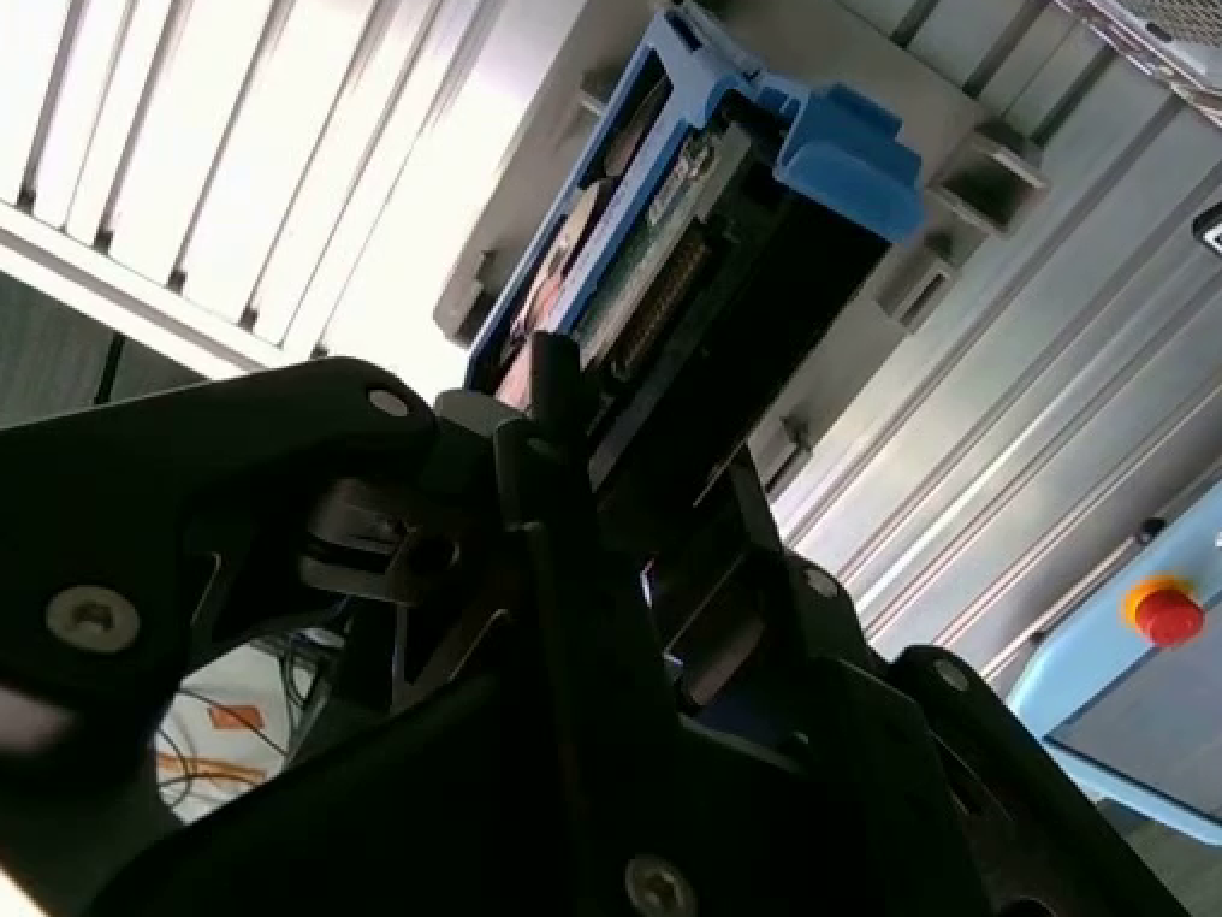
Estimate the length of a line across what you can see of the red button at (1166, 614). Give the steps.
Real span ≈ 2.9 cm
Edge pixels: (1148, 596), (1191, 639)
Span in pixels = √((1191 - 1148)² + (639 - 596)²) = 61 px
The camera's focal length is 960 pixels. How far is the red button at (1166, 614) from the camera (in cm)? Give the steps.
Depth = focal length × real span / span in pixels = 960 × 2.9 / 61 = 45.6 cm
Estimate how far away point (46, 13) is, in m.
0.42
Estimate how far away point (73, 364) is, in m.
1.43
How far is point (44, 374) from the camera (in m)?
1.44
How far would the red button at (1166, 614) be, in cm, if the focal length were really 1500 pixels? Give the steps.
Depth = focal length × real span / span in pixels = 1500 × 2.9 / 61 = 71.3 cm
